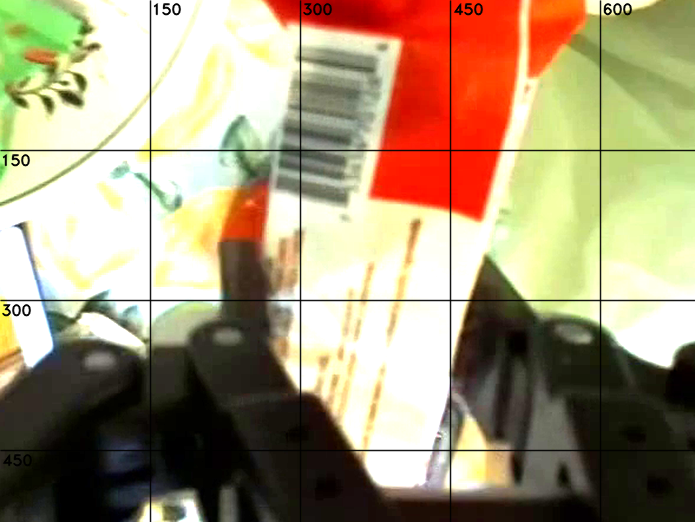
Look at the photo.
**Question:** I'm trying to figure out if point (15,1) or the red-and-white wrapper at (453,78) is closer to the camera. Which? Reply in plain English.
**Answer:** Between point (15,1) and the red-and-white wrapper at (453,78), the lens is nearest to the red-and-white wrapper at (453,78).

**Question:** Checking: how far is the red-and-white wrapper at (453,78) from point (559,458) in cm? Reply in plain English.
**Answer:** The distance of the red-and-white wrapper at (453,78) from point (559,458) is about 5.9cm.

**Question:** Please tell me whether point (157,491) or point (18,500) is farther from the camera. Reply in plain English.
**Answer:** Of point (157,491) and point (18,500), the more remote from the camera is point (157,491).

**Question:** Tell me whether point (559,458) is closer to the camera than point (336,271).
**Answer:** yep

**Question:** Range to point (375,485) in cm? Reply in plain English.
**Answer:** Point (375,485) sits 9.3cm from the camera.

